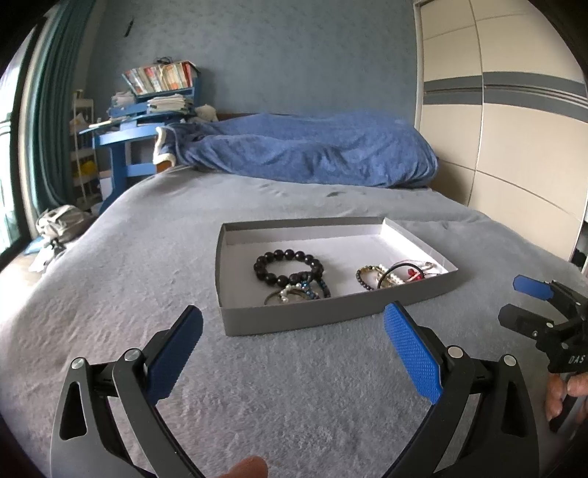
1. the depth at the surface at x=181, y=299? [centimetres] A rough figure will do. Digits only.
22
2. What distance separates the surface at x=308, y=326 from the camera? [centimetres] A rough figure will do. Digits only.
20
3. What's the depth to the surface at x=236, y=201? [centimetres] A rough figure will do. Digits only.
56
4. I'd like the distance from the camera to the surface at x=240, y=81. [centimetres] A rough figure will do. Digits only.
140
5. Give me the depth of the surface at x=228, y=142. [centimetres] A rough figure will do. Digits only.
94
